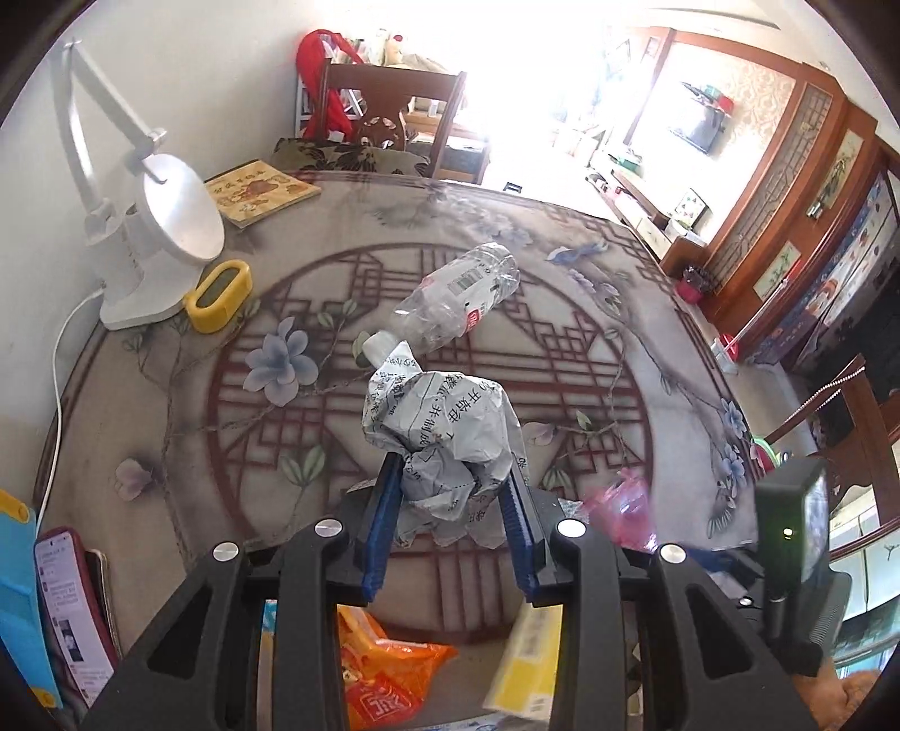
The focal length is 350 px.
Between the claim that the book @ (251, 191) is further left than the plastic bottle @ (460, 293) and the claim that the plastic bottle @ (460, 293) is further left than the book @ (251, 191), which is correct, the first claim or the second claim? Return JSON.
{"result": "the first claim"}
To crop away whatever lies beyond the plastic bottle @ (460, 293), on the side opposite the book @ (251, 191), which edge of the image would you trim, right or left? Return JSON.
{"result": "right"}
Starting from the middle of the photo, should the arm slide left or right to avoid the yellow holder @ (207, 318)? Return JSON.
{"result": "right"}
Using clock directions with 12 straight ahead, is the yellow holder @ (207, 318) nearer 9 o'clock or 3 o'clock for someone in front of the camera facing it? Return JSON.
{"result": "3 o'clock"}
